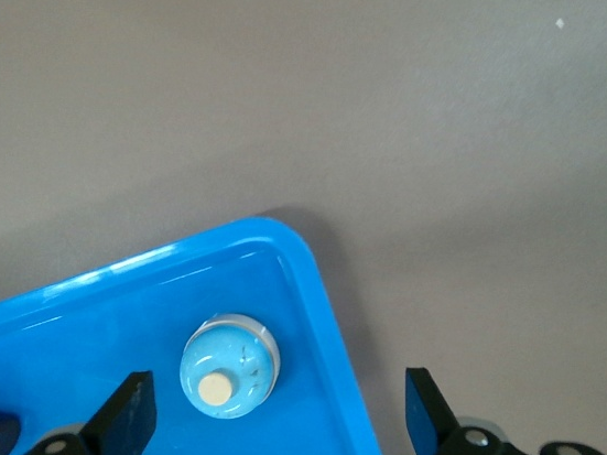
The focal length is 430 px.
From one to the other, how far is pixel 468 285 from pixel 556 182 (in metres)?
0.084

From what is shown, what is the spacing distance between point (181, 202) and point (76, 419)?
17.9cm

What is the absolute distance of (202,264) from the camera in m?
0.281

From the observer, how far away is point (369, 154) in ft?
0.887

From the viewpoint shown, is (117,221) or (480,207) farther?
(117,221)

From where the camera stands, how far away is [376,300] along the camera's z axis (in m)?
0.280

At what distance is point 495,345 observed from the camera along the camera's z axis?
27.5 cm

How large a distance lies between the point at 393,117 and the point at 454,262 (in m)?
0.100

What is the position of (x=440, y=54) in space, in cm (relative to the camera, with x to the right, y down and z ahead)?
(8.4, -10.7, 25.9)

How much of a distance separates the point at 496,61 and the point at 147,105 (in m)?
0.224

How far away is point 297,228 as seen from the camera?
0.920 feet

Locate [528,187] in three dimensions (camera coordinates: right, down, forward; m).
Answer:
(0.140, -0.025, 0.262)

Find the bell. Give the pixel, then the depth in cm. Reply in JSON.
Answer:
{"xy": [227, 366], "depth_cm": 26.0}

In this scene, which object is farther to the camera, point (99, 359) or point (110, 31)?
point (99, 359)

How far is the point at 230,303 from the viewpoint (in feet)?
0.952

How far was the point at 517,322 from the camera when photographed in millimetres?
272

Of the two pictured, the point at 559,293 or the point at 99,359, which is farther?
the point at 99,359

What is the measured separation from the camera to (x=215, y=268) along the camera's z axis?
0.289 m
